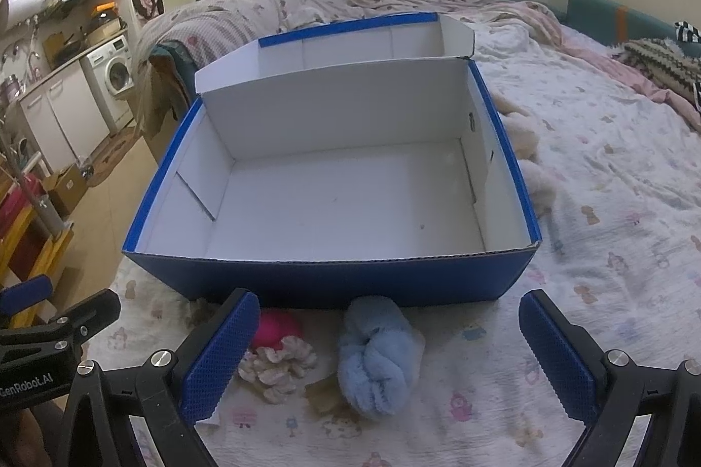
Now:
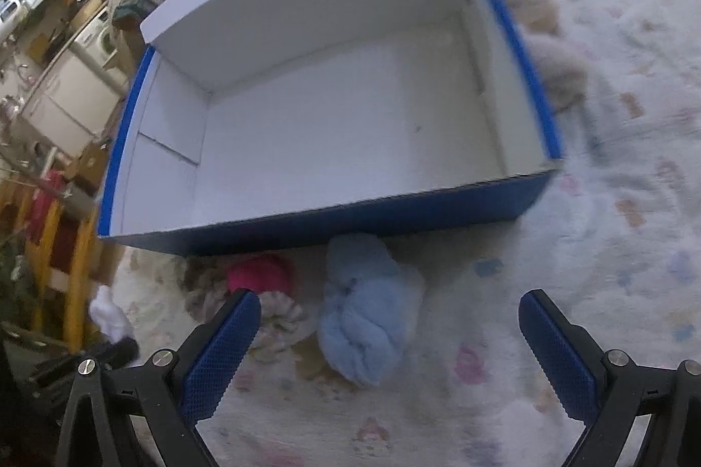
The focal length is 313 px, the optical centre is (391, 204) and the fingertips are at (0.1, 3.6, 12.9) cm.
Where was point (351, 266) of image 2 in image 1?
[373, 318]
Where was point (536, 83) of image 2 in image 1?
[522, 186]
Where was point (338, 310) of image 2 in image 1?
[360, 352]
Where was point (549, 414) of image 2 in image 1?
[529, 447]
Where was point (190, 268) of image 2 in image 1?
[200, 308]
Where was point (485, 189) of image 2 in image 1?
[480, 260]
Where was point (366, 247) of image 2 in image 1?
[385, 305]
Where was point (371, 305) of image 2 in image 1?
[392, 349]
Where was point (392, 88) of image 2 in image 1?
[402, 191]
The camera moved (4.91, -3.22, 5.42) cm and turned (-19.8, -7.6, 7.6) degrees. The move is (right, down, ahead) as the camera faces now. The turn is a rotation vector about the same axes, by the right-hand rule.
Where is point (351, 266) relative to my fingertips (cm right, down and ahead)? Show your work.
Match in image 1: (373, 318)
Lens distortion: small
With the camera's turn undone = (373, 318) rotated by (19.8, 7.6, -7.6) degrees = (422, 204)
Parallax in x = 422 − 351 = 71 px
Pixels from centre = 422 − 391 = 31 px
Depth = (focal length × move right − pixels from centre × move ahead) / parallax = (313 × 4.91 − 31 × 5.42) / 71 = (1536.83 − 168.02) / 71 = 1368.81 / 71 = 19.3 cm
Right of the camera = (x − centre x) × depth / focal length = (351 − 391) × 19.3 / 313 = -2.5 cm
Down from the camera = (y − centre y) × depth / focal length = (266 − 204) × 19.3 / 313 = 3.8 cm
Offset = (right, down, depth) − fingertips = (-2.5, 3.8, 19.3) − (0.1, 3.6, 12.9) = (-2.6, 0.2, 6.4) cm
Between the fingers? no
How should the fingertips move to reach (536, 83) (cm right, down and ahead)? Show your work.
Match in image 1: (522, 186)
Lens distortion: too large to triangulate
Depth ≈ 11.9 cm
Right of the camera ≈ 6.3 cm
Down from the camera ≈ -5.3 cm
Offset = (right, down, depth) − fingertips = (6.3, -5.3, 11.9) − (0.1, 3.6, 12.9) = (6.2, -8.9, -1.0) cm
Between the fingers? no
